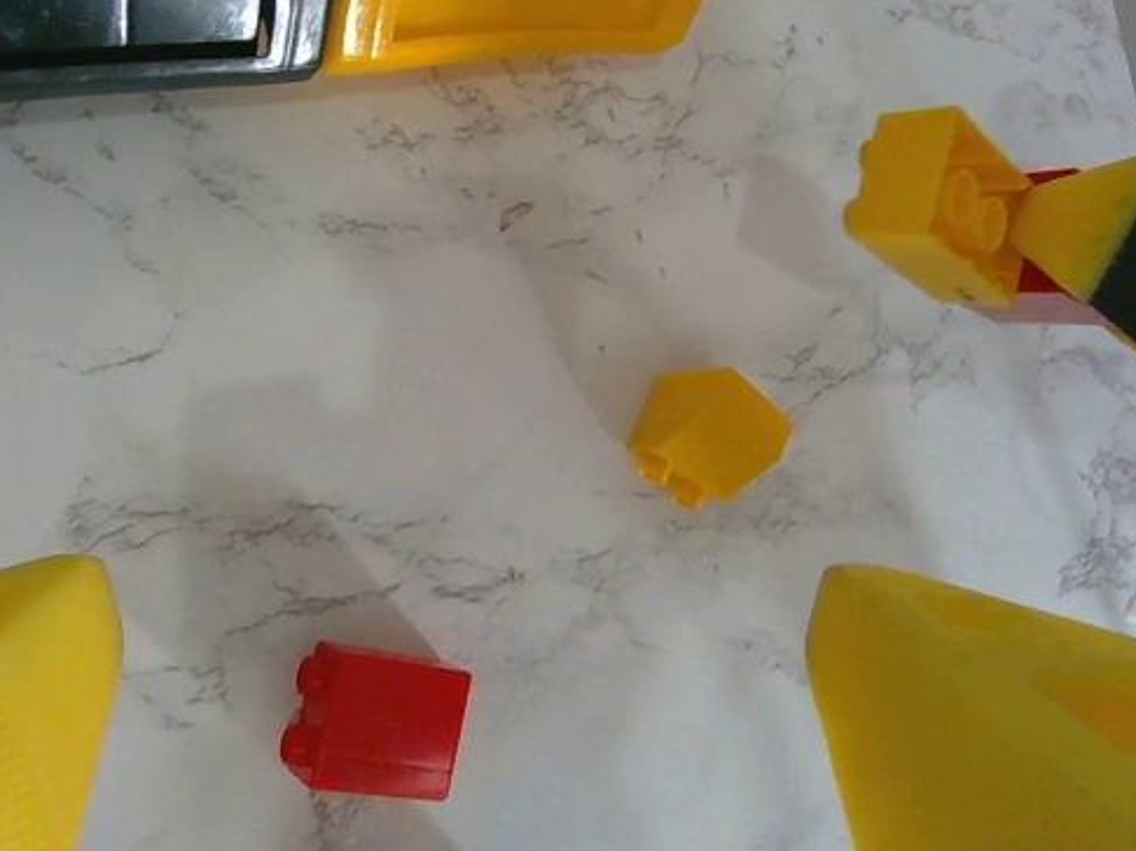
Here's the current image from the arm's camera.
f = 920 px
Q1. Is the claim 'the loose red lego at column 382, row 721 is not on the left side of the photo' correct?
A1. no

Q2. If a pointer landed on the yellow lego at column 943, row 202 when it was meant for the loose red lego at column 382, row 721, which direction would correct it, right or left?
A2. left

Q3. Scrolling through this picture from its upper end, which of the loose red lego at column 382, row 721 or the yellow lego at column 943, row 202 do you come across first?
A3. the yellow lego

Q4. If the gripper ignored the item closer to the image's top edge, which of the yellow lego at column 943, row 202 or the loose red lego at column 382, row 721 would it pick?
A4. the loose red lego

